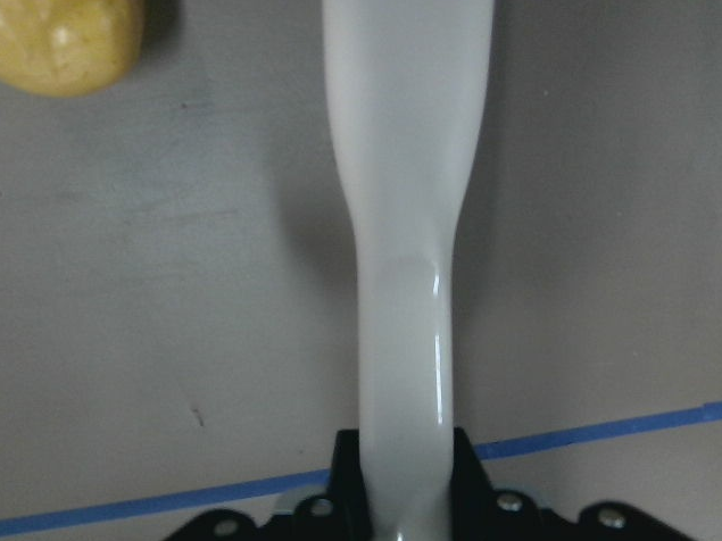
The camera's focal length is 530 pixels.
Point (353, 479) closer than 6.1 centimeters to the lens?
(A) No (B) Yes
A
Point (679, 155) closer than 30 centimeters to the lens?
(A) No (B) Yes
B
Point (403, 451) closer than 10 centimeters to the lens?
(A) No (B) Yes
A
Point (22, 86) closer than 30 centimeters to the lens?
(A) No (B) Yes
B
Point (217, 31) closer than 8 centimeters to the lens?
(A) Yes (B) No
B
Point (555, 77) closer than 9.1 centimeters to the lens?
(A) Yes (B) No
B
